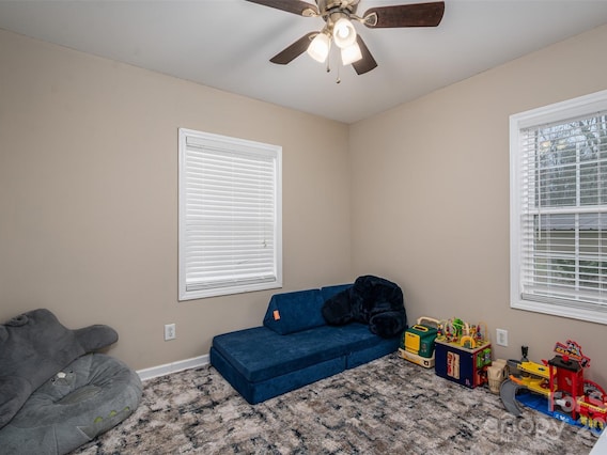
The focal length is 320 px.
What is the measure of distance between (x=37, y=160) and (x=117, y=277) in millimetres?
1014

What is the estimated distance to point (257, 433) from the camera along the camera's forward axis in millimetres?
2004

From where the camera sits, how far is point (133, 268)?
2.73m

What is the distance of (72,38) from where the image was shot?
236cm

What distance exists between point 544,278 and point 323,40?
2.40 metres

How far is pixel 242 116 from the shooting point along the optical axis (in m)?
3.28

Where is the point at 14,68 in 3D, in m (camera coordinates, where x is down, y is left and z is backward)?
(-1.11, 2.01, -2.31)

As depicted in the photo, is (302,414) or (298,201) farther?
(298,201)

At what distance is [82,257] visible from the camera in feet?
8.33

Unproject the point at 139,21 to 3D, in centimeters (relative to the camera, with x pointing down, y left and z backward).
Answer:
(-137, 109, -217)

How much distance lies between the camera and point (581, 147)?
226cm

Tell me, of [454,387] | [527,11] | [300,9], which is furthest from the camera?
[454,387]

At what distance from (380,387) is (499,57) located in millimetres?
2804

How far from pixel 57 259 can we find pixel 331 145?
2.96 meters

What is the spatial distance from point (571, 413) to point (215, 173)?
131 inches

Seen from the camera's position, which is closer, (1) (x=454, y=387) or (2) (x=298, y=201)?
(1) (x=454, y=387)

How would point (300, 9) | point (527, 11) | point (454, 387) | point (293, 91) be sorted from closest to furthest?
point (300, 9)
point (527, 11)
point (454, 387)
point (293, 91)

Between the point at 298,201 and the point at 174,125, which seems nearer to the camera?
the point at 174,125

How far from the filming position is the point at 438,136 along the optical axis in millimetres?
3114

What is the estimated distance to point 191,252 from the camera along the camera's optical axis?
9.94ft

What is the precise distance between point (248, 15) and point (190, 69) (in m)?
0.95

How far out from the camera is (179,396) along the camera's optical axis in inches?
96.6

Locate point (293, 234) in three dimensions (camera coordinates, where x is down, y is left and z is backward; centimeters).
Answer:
(8, 11, -366)
